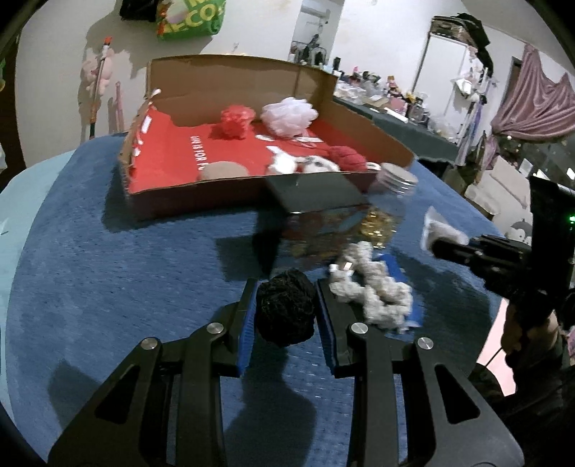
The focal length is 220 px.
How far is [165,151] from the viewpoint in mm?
240

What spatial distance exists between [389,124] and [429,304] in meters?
0.935

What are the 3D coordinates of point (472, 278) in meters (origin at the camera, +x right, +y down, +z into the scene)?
(0.240, 0.063, 0.204)

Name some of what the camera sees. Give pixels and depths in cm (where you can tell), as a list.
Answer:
- red yarn ball (347,158): 29.8 cm
- red pompom (235,120): 29.8 cm
- black yarn ball (286,311): 9.8 cm
- white mesh sponge (289,115)

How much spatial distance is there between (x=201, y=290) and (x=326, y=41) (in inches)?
61.22

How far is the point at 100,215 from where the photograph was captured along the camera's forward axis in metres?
0.162

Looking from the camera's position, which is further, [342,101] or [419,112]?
[419,112]

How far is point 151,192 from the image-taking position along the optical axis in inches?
5.81

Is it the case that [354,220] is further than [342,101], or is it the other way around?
[342,101]

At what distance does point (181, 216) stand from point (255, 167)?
115 mm

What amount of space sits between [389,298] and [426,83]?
86.90 inches

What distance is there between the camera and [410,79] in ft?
4.750

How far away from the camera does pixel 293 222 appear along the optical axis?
12.4 centimetres

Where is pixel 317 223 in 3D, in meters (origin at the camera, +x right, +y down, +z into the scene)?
(0.019, -0.004, 0.134)

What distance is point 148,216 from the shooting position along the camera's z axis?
0.551 ft

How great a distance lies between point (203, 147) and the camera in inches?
11.42

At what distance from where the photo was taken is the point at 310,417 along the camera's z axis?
9.1cm

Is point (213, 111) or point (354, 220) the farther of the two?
point (213, 111)
